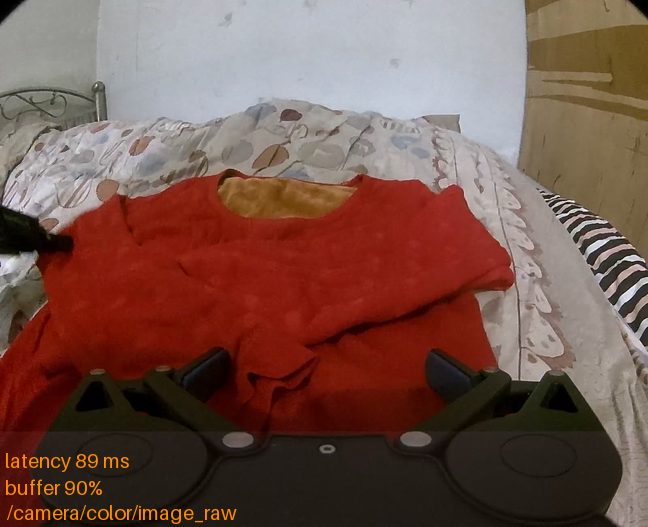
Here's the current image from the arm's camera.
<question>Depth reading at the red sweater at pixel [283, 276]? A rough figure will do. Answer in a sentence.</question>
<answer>Measured from the camera, the red sweater at pixel [283, 276] is 20 cm away.</answer>
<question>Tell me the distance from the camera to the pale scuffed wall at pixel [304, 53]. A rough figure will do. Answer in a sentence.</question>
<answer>The pale scuffed wall at pixel [304, 53] has a depth from the camera of 107 cm.</answer>
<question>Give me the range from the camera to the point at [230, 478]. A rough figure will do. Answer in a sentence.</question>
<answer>The estimated depth of the point at [230, 478] from the camera is 4 cm.</answer>
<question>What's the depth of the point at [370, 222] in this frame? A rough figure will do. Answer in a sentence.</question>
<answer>From the lens, the point at [370, 222] is about 28 cm away.</answer>
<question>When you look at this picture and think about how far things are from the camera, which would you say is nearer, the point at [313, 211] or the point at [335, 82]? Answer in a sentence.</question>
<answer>Between the point at [313, 211] and the point at [335, 82], the one closer to the camera is the point at [313, 211].</answer>
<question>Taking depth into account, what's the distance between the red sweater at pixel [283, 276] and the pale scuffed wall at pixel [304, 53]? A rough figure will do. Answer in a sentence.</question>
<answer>Measured point to point, the red sweater at pixel [283, 276] and the pale scuffed wall at pixel [304, 53] are 132 cm apart.</answer>
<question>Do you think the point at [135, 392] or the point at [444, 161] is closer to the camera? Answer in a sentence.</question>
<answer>Between the point at [135, 392] and the point at [444, 161], the one more in the foreground is the point at [135, 392].</answer>
